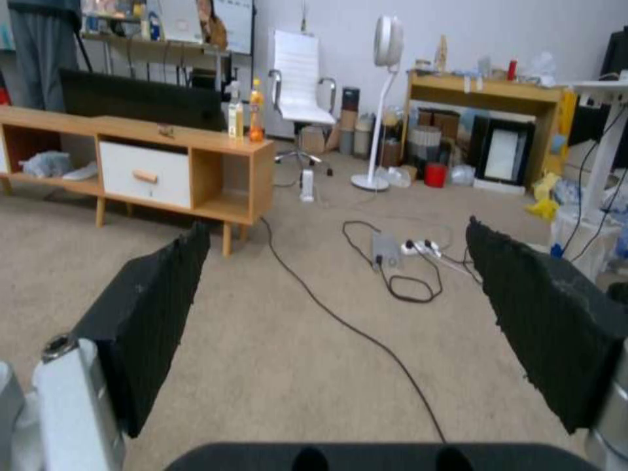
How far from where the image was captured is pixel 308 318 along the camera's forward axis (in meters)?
1.13

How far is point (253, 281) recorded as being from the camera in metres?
1.30

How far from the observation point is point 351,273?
4.668ft

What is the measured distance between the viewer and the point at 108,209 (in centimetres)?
172.9

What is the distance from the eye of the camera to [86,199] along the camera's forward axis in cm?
181.8

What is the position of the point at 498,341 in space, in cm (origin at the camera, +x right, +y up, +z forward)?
(64.8, -28.7, 112.3)

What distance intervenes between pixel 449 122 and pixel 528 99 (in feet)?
2.52

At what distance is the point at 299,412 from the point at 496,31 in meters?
3.98

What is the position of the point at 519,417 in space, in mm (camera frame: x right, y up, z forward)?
(559, -376, 865)

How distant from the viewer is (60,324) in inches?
38.97

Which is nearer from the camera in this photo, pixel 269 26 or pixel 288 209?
pixel 288 209

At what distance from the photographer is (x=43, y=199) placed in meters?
1.76

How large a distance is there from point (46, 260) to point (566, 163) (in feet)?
14.16

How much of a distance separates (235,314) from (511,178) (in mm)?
2930

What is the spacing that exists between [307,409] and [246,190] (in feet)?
3.36

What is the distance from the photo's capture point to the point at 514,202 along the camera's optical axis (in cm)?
269.8

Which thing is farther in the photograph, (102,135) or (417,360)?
(102,135)

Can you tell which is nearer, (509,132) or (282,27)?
(509,132)

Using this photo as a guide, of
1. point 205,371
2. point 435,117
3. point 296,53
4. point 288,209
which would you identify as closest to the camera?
point 205,371

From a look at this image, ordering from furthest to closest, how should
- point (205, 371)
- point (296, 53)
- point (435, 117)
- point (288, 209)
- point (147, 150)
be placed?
1. point (435, 117)
2. point (296, 53)
3. point (288, 209)
4. point (147, 150)
5. point (205, 371)

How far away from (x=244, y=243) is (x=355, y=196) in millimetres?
1068

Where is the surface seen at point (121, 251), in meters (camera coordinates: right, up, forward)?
(-0.851, -0.057, 1.385)

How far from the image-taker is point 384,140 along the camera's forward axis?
3.02m
